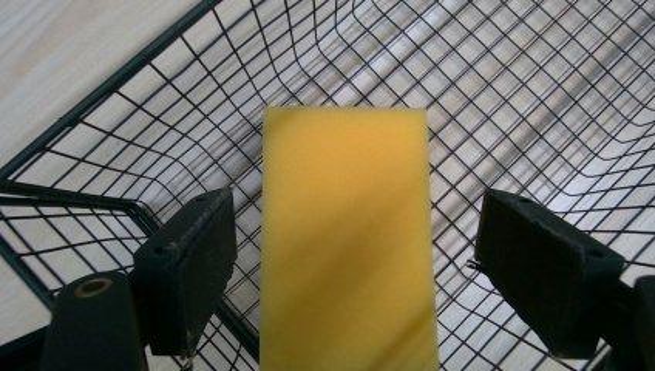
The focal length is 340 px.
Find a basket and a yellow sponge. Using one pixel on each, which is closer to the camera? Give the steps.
Basket: at (529, 73), depth ≈ 17.6 cm
Yellow sponge: at (348, 313), depth ≈ 12.6 cm
Compare the depths: 12.6 < 17.6
Answer: yellow sponge
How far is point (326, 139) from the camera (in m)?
0.136
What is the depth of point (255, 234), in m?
0.164
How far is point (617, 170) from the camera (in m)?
0.168
